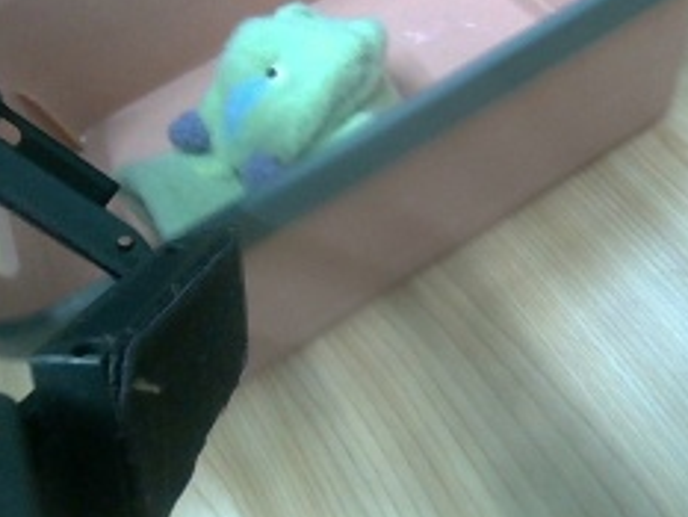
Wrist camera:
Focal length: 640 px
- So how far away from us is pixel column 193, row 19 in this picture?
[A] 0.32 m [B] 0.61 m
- [A]
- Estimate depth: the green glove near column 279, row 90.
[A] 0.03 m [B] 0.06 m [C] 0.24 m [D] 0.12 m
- [C]
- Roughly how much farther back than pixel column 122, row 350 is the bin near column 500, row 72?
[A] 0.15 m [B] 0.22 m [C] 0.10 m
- [C]
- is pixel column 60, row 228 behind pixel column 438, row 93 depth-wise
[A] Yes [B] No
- [B]
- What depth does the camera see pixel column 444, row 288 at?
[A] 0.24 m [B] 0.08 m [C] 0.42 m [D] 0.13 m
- [A]
